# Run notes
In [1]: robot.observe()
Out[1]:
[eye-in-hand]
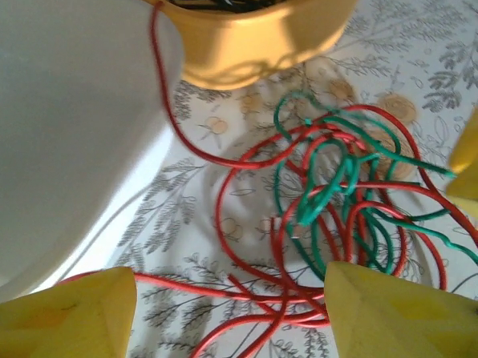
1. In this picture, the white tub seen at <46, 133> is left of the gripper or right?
left
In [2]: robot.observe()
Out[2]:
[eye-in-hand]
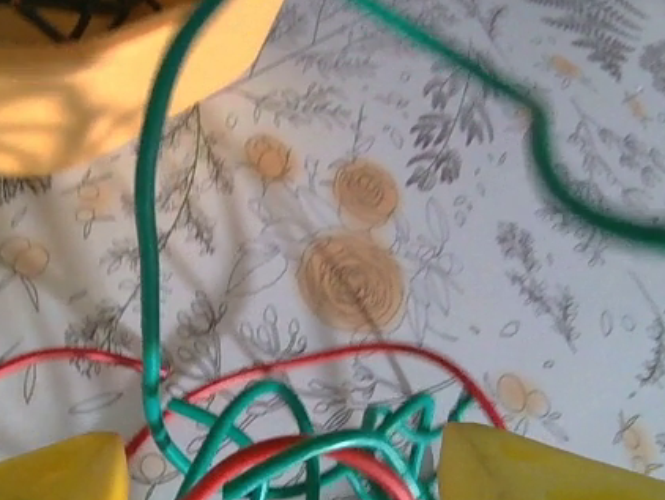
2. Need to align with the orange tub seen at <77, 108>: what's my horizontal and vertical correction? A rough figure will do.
54 millimeters left, 31 millimeters up
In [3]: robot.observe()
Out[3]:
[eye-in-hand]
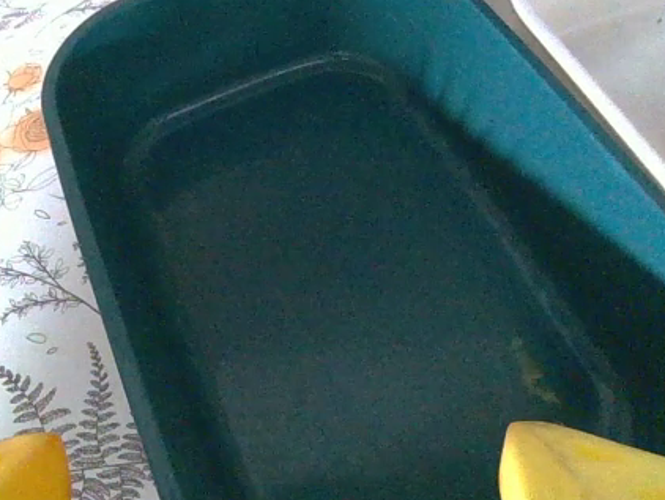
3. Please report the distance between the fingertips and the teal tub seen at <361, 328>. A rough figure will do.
143 millimeters
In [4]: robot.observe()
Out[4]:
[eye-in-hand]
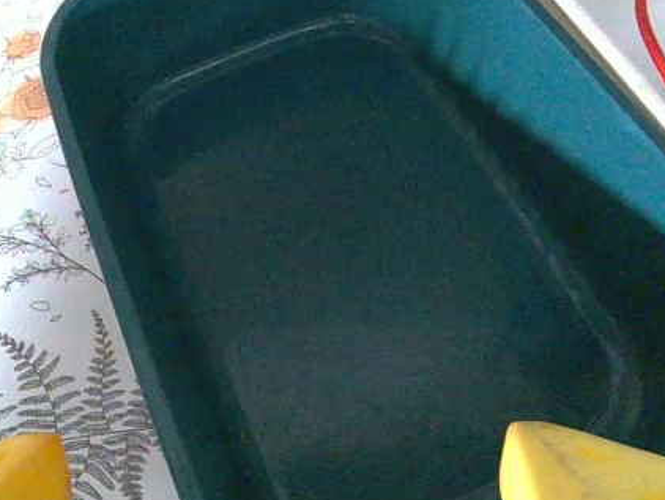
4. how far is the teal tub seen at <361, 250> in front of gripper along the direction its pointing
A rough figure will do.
143 millimeters
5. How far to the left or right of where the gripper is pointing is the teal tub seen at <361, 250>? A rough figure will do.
33 millimeters right
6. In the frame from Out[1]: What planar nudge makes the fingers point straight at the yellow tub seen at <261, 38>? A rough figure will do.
18 millimeters right, 60 millimeters up
